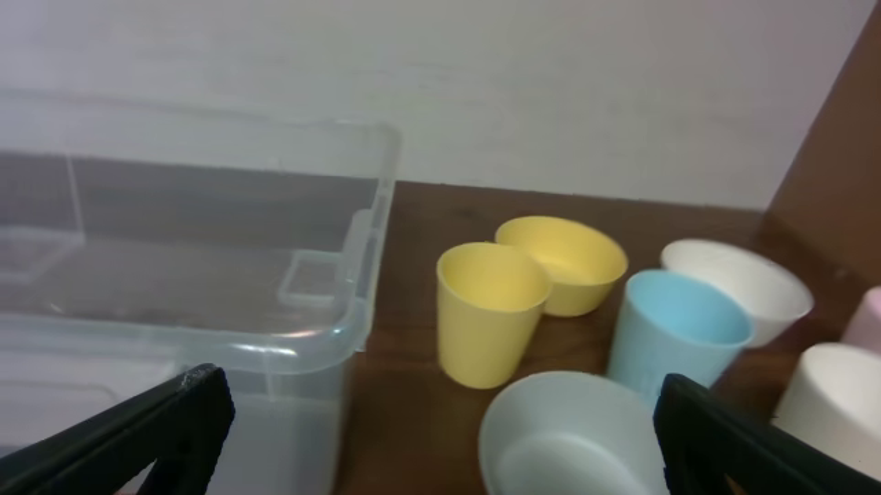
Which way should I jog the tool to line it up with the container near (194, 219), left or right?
Left.
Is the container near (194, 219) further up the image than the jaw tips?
Yes.
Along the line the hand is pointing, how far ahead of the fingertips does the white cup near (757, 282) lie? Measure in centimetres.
28.1 cm.
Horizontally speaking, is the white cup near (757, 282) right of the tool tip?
Yes.
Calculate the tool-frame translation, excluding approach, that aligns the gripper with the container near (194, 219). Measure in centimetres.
21.7 cm left; 7.2 cm down.
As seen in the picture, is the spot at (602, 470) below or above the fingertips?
Below.
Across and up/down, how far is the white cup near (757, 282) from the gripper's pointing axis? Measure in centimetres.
28.9 cm right; 12.5 cm down.
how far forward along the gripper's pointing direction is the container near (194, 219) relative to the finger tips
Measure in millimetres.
296 mm.
